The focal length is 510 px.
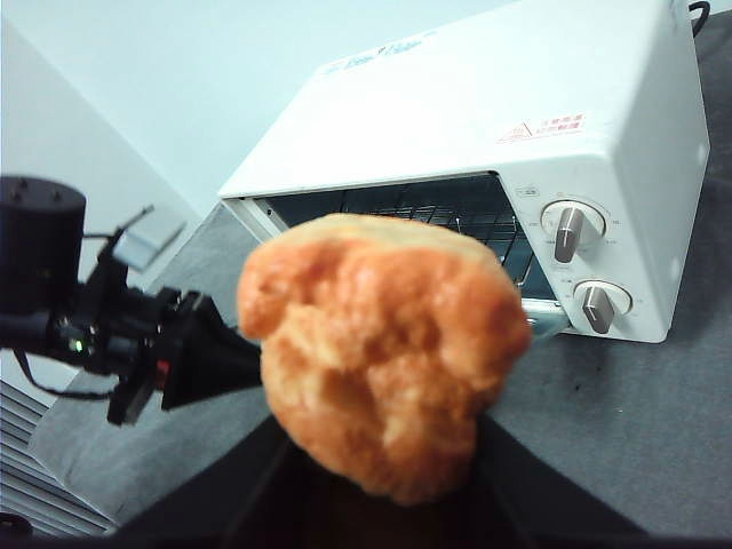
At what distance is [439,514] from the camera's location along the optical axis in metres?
0.084

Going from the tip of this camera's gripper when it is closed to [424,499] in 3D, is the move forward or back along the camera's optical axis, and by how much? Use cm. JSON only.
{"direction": "back", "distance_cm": 4.5}

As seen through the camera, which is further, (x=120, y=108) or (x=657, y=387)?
(x=120, y=108)

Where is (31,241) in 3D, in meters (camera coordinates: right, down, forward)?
(-0.218, -0.020, 0.329)

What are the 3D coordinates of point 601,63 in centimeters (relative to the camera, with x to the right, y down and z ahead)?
(13.5, -12.5, 31.0)

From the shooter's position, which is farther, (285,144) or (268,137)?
(268,137)

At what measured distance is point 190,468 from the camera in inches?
22.43

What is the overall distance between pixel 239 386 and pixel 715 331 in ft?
1.160

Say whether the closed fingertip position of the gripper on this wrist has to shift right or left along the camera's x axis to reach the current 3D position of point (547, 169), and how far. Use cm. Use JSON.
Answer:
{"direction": "right", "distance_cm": 9.4}

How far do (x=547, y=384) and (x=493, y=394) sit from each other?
367 millimetres

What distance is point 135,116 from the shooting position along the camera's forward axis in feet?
3.744

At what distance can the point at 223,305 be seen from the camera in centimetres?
76.3

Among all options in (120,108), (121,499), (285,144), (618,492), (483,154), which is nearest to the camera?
(483,154)

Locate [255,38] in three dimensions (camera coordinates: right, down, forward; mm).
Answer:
(-206, -405, 893)

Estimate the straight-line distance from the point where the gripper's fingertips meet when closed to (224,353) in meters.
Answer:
0.279

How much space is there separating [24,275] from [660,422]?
0.438 m

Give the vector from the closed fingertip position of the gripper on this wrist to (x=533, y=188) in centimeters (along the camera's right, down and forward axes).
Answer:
(9.1, -7.9, 17.8)

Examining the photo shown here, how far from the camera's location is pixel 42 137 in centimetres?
111.5

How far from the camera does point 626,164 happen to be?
275 millimetres

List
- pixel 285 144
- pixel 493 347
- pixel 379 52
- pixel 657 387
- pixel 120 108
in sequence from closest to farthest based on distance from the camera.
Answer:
pixel 493 347 < pixel 657 387 < pixel 285 144 < pixel 379 52 < pixel 120 108

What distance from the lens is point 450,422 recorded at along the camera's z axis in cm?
7.9

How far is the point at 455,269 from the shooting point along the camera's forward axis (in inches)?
3.08

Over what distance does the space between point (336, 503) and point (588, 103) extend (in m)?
0.278

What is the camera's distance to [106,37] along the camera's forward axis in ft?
3.254

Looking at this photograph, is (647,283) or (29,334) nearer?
(647,283)

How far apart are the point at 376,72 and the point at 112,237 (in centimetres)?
27.6

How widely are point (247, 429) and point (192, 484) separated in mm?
517
